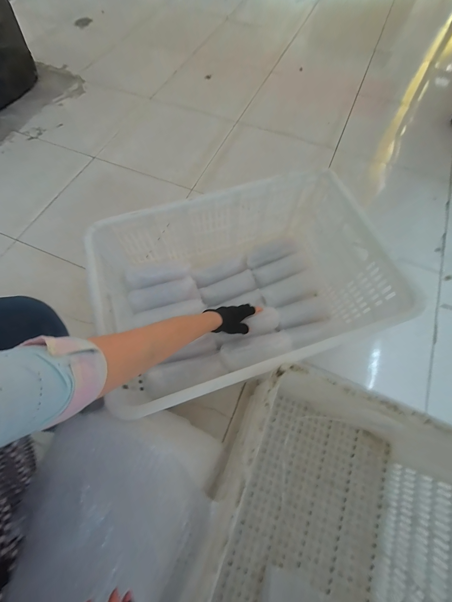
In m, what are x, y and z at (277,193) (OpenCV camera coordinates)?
(0.137, -0.286, 0.614)

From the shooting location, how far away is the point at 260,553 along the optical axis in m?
0.54

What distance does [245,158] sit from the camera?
102.0 centimetres

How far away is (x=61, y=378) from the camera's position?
0.21m

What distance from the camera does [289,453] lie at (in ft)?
2.02

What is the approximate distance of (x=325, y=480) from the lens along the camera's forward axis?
58.8 centimetres

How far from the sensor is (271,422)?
2.118 feet

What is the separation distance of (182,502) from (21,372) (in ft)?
0.93

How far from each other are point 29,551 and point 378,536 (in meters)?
0.71

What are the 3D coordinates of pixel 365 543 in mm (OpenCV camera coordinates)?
(330, 575, 547)

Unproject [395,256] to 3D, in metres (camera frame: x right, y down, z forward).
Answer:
(0.618, -0.162, 0.841)

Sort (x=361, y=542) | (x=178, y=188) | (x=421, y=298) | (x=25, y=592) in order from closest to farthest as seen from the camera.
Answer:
1. (x=25, y=592)
2. (x=361, y=542)
3. (x=421, y=298)
4. (x=178, y=188)

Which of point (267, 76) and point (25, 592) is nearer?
point (25, 592)

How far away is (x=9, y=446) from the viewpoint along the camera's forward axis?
0.30 m

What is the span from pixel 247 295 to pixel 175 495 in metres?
0.51

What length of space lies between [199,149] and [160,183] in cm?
27.3

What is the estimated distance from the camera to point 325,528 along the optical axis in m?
0.55

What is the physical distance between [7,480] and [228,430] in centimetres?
45.5

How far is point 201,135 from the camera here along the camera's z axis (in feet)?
3.65

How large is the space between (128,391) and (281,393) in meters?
0.42

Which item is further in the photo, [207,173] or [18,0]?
[18,0]

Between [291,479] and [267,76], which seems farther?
[267,76]

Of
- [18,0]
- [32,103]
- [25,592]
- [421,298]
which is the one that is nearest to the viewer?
[25,592]
